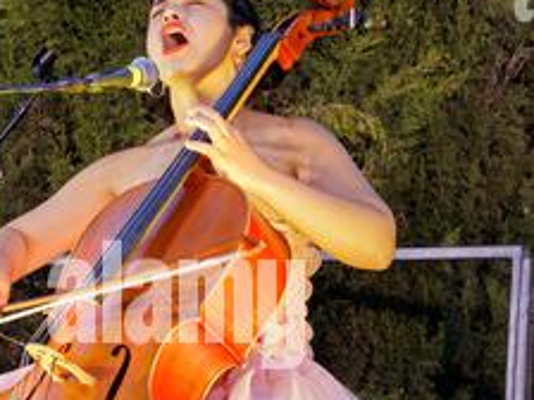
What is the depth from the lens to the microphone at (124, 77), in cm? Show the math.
Edge pixels: (86, 84), (158, 72)
True size parallel to the image plane ≈ 12.9 cm
Size in the image = √((158 − 86)² + (84 − 72)²) = 73 px
Focal length ≈ 1750 px
Depth = focal length × true size ÷ size in the image = 1750 × 12.9 ÷ 73 = 309.2 cm
